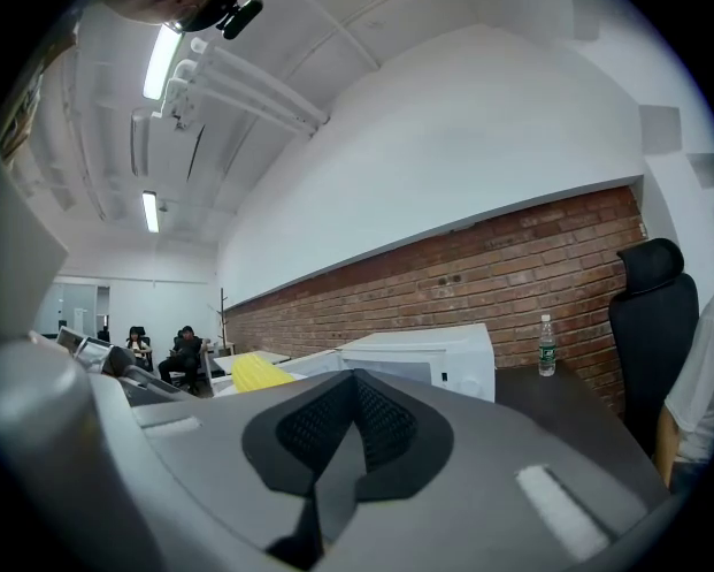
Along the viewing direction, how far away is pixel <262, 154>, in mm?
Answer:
Close to 1689 mm.
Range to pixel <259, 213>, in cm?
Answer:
Pixel <259, 213> sits about 187.7 cm away.
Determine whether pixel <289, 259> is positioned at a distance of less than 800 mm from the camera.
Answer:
no
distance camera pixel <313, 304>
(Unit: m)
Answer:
Its depth is about 1.381 m.
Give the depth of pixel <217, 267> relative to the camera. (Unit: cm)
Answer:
I'd say 335.2 cm.
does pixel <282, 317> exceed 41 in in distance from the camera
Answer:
yes
